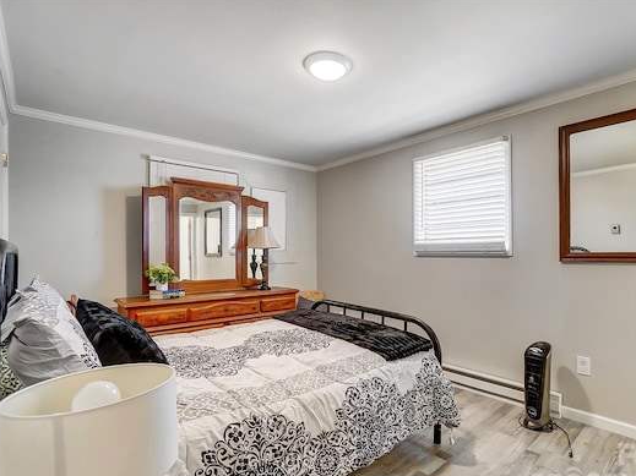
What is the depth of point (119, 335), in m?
1.312
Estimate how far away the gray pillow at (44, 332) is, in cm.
96.3
